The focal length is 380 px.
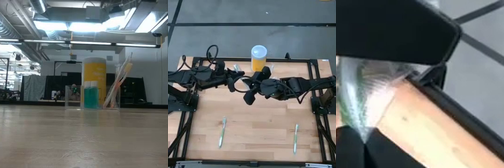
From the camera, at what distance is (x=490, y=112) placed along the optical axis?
6.470 feet

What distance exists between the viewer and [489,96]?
6.764 ft

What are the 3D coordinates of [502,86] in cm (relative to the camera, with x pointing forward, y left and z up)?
(214.1, -41.3, -1.2)

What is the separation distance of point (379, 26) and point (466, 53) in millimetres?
2240

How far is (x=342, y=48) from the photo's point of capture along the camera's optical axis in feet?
0.331

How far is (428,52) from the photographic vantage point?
4.21 inches

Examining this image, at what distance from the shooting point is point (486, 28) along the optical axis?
2.549 meters

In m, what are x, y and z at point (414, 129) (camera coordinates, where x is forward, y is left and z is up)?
(0.638, 0.012, -0.074)

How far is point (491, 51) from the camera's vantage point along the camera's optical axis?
236.6 centimetres

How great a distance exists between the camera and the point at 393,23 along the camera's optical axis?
10.1 cm

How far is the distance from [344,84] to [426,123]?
0.552 m

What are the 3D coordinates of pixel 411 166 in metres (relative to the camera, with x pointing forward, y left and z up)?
(0.082, 0.002, -0.017)

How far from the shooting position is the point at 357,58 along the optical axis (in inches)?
4.05

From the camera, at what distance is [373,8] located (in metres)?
0.099
